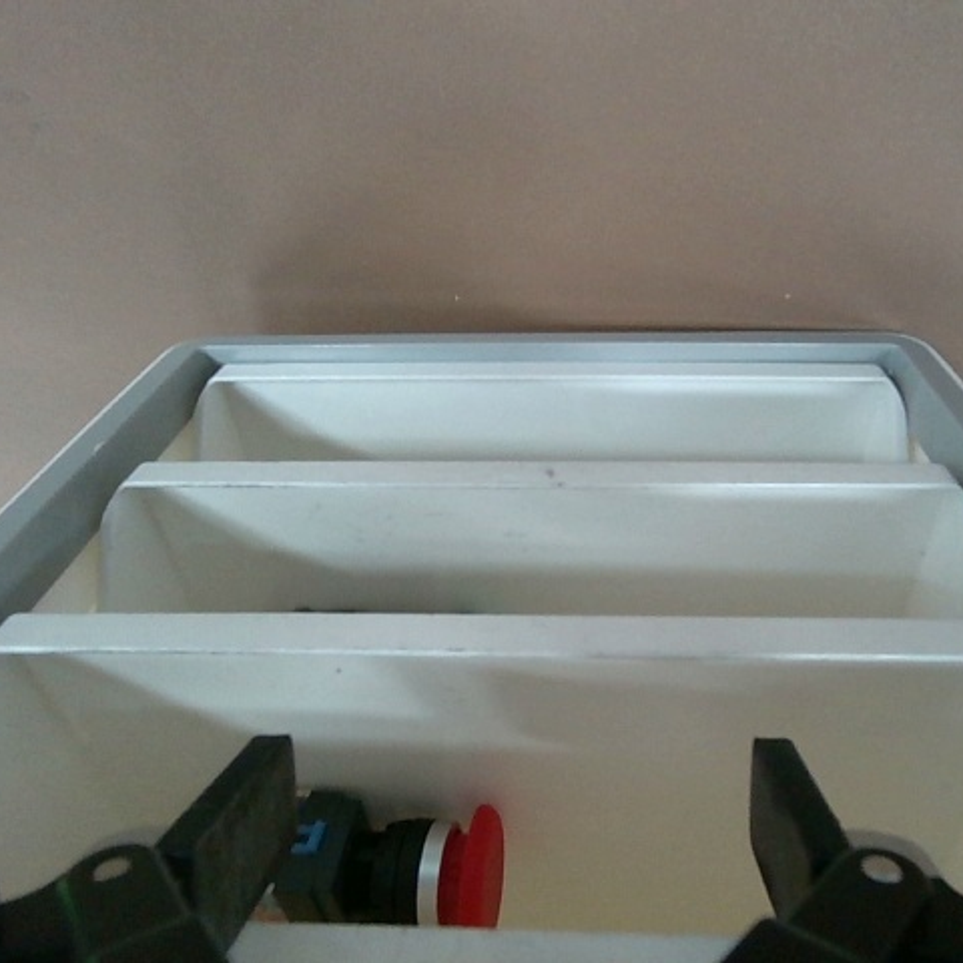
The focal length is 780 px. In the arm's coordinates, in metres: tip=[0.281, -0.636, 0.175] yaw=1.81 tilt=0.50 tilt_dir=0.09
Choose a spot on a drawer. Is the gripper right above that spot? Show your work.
Drawer: pixel (530, 703)
Going straight down, the gripper lands at: (539, 688)
Gap right in the picture ≈ -0.002 m
Gap up in the picture ≈ -0.006 m
Picture right, in the arm's axes = (cos(yaw), sin(yaw)) = (cos(1.81), sin(1.81)) = (-0.237, 0.972)
Picture up, in the arm's axes = (-sin(yaw), cos(yaw)) = (-0.972, -0.237)
Move = gap right × picture right + gap up × picture up = -0.002 × (-0.237, 0.972) + (-0.006) × (-0.972, -0.237) = (0.006, -0.001) m
Goal = tip + move = (0.281, -0.636) + (0.006, -0.001) = (0.287, -0.637) m
Length of the move = √(0.006² + (-0.001)²) = 0.006 m
Lined up (within 0.02 m)? 0.006 < 0.02, so yes
